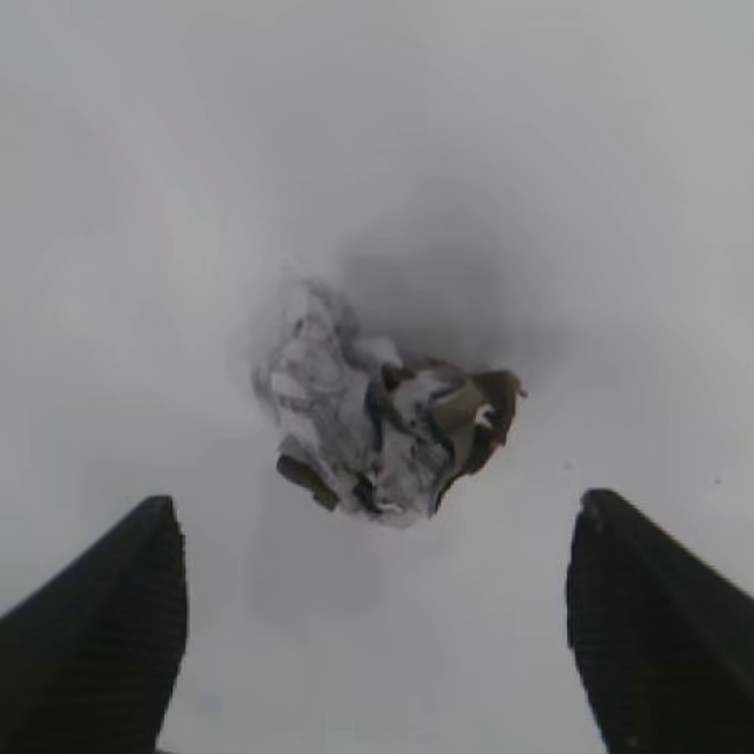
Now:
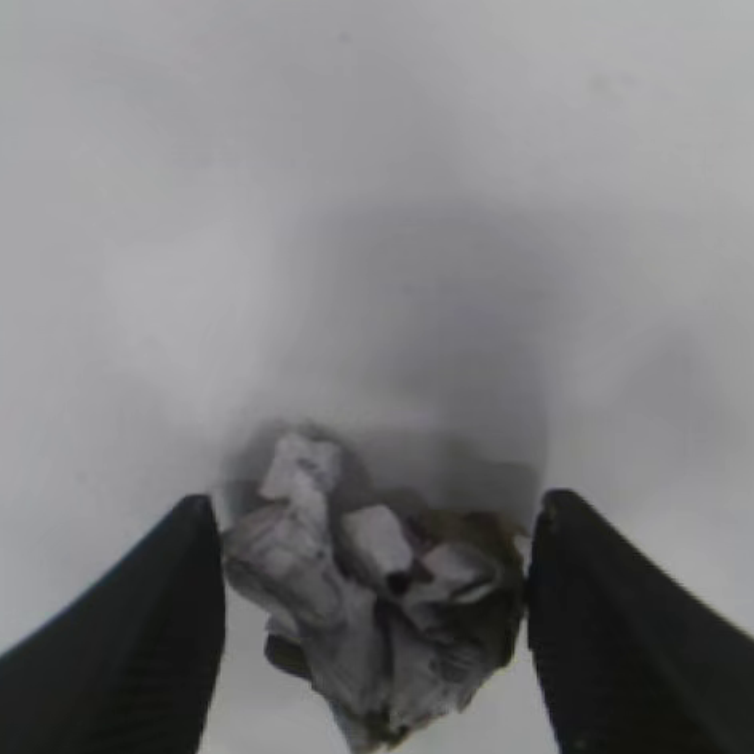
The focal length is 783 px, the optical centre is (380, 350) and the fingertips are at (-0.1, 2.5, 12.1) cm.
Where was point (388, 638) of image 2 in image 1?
[379, 429]
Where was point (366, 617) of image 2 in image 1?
[362, 393]
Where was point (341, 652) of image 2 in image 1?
[342, 413]
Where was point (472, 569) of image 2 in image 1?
[450, 383]
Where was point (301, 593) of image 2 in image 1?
[312, 371]
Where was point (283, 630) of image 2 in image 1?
[295, 446]
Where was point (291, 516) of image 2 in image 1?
[307, 320]
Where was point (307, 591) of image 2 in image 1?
[317, 368]
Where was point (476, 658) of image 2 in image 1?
[447, 460]
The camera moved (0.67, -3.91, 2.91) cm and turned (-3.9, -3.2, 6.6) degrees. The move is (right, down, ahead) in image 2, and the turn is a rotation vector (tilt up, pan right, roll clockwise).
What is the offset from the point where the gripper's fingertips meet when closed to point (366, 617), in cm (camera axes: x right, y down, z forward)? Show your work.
Same point in image 1: (362, 393)
Lens distortion: small
Corrected for the turn = (362, 393) rotated by (3.9, 3.2, -6.6) degrees = (408, 339)
Shift in y = 339 - 617 = -278 px
Pixels from centre = 339 - 350 = -11 px
Depth = (focal length * move down - pixels from centre * move ahead) / shift = (783 * (-3.91) - (-11) * 2.91) / (-278) = (-3061.53 - (-32.01)) / (-278) = -3029.52 / (-278) = 10.9 cm
Right of the camera = (x - centre x) * depth / focal length = (366 - 380) * 10.9 / 783 = -0.2 cm
Down from the camera = (y - centre y) * depth / focal length = (617 - 350) * 10.9 / 783 = 3.7 cm
From the fingertips = (right, down, depth) - fingertips = (-0.2, 3.7, 10.9) - (-0.1, 2.5, 12.1) = (-0.1, 1.2, -1.2) cm
Would the fingertips close on that exact spot? yes
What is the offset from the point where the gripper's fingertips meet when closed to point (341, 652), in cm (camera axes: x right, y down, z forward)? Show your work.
Same point in image 1: (342, 413)
Lens distortion: small
Corrected for the turn = (342, 413) rotated by (3.9, 3.2, -6.6) degrees = (390, 361)
Shift in y = 361 - 652 = -291 px
Pixels from centre = 361 - 350 = 11 px
Depth = (focal length * move down - pixels from centre * move ahead) / shift = (783 * (-3.91) - 11 * 2.91) / (-291) = (-3061.53 - 32.01) / (-291) = -3093.54 / (-291) = 10.6 cm
Right of the camera = (x - centre x) * depth / focal length = (341 - 380) * 10.6 / 783 = -0.5 cm
Down from the camera = (y - centre y) * depth / focal length = (652 - 350) * 10.6 / 783 = 4.1 cm
From the fingertips = (right, down, depth) - fingertips = (-0.5, 4.1, 10.6) - (-0.1, 2.5, 12.1) = (-0.4, 1.6, -1.5) cm
Would the fingertips close on that exact spot? yes
